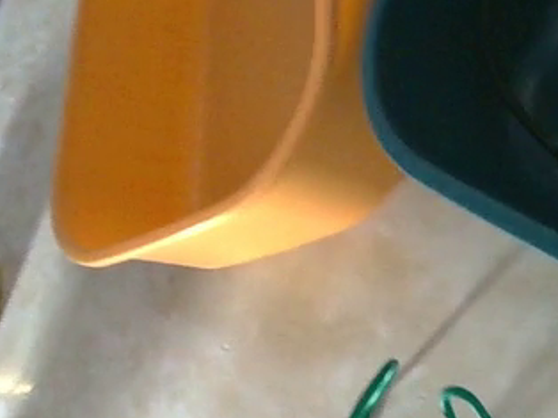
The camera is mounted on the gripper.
* **point (x=139, y=317) z-depth:** 36.3 cm
* **the orange bin near (x=214, y=48) camera range:** 36.9 cm
* **distance from camera to point (x=530, y=294):** 20.6 cm
* **measured depth of point (x=370, y=18):** 19.2 cm
* **proximity winner point (x=269, y=212) vs point (x=274, y=337):** Point (x=269, y=212)
* **true distance the orange bin near (x=214, y=48) to point (x=370, y=18):** 18.8 cm
* **viewer distance to point (x=368, y=361):** 24.7 cm
